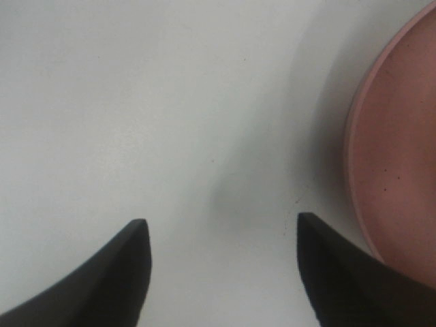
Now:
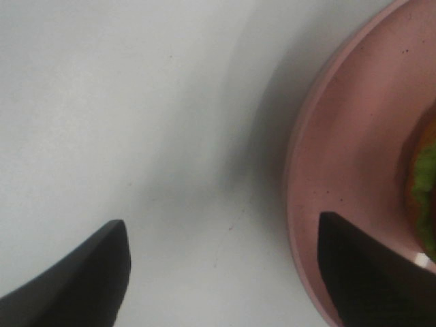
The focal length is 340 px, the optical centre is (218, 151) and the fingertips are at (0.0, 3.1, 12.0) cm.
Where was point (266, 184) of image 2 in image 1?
[328, 163]
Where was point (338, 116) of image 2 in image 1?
[390, 104]
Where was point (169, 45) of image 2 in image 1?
[243, 47]
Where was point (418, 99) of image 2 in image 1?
out of view
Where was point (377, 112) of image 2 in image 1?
[427, 99]
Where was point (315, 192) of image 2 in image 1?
[373, 171]
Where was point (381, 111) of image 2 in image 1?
[431, 99]
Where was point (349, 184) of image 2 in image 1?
[405, 163]
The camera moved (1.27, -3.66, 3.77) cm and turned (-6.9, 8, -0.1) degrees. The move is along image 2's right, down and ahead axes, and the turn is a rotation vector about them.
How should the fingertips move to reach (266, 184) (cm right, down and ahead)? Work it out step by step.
In image 1: (328, 163)
Lens distortion: small
With the camera's turn undone = (328, 163) rotated by (6.9, -8, 0.1) degrees = (278, 122)
Disparity in y = 122 - 184 = -62 px
Pixels from centre = 122 - 151 = -29 px
Depth = (focal length * move down - pixels from centre * move ahead) / disparity = (340 * (-3.66) - (-29) * 3.77) / (-62) = (-1244.4 - (-109.33)) / (-62) = -1135.07 / (-62) = 18.3 cm
Right of the camera = (x - centre x) * depth / focal length = (266 - 218) * 18.3 / 340 = 2.6 cm
Down from the camera = (y - centre y) * depth / focal length = (184 - 151) * 18.3 / 340 = 1.8 cm
Offset = (right, down, depth) - fingertips = (2.6, 1.8, 18.3) - (0.0, 3.1, 12.0) = (2.6, -1.3, 6.3) cm
Between the fingers? no
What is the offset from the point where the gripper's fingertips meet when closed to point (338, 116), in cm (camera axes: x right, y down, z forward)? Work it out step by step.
In image 1: (390, 104)
Lens distortion: small
With the camera's turn undone = (390, 104) rotated by (6.9, -8, 0.1) degrees = (337, 66)
Disparity in y = 66 - 116 = -50 px
Pixels from centre = 66 - 151 = -85 px
Depth = (focal length * move down - pixels from centre * move ahead) / disparity = (340 * (-3.66) - (-85) * 3.77) / (-50) = (-1244.4 - (-320.45)) / (-50) = -923.95 / (-50) = 18.5 cm
Right of the camera = (x - centre x) * depth / focal length = (338 - 218) * 18.5 / 340 = 6.5 cm
Down from the camera = (y - centre y) * depth / focal length = (116 - 151) * 18.5 / 340 = -1.9 cm
Offset = (right, down, depth) - fingertips = (6.5, -1.9, 18.5) - (0.0, 3.1, 12.0) = (6.5, -5.0, 6.5) cm
Between the fingers? no
